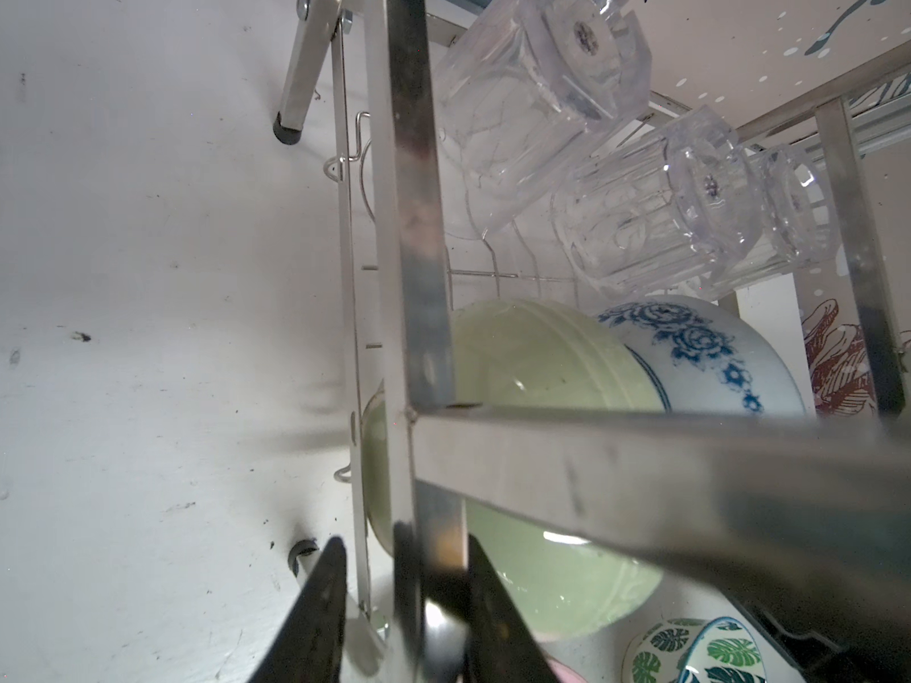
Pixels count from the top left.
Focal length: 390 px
Q1. left or right to line up w/ the pale green bowl located at column 535, row 354? Answer in a sentence.
A1. To grasp the pale green bowl located at column 535, row 354, the jaws have to slide right.

Q2. Must the jaws be moved left so they line up with the green-leaf-print bowl located at column 687, row 650? True or false?
A2. False

Q3. I'd like the distance from the camera to the green-leaf-print bowl located at column 687, row 650. Answer in a sentence.
A3. The depth of the green-leaf-print bowl located at column 687, row 650 is 10 inches.

Q4. How far do I shift left or right to line up with the blue-patterned ceramic bowl located at column 714, row 368? Answer in a sentence.
A4. The left/right gap between the gripper fingers and the blue-patterned ceramic bowl located at column 714, row 368 measures 5 inches to the right.

